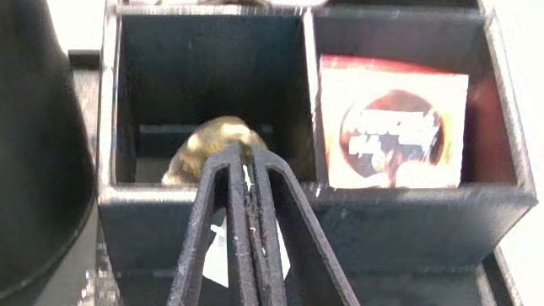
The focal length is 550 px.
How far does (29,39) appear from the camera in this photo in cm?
17.1

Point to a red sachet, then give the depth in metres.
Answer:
(391, 128), 0.254 metres

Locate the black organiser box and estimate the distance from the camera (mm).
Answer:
[400,229], 224 mm

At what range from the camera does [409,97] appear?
25.7 centimetres

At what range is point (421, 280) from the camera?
0.25m

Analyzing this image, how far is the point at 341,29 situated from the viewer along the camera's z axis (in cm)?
24.5

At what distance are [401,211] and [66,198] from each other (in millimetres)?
134

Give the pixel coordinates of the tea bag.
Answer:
[214,139]

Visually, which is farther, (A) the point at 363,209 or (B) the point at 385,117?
(B) the point at 385,117

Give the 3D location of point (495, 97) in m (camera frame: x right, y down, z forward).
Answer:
(0.091, -0.022, 0.244)

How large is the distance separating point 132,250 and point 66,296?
0.04 m

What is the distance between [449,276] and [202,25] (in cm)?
15.6

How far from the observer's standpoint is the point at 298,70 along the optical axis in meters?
0.24

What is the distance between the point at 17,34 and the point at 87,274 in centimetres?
11.1

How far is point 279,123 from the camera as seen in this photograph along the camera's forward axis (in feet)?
0.86

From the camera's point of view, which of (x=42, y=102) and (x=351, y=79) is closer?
(x=42, y=102)

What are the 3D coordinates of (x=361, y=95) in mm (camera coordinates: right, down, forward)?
(38, -25, 254)

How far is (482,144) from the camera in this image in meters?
0.25

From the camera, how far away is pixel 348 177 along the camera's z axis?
24.6 cm
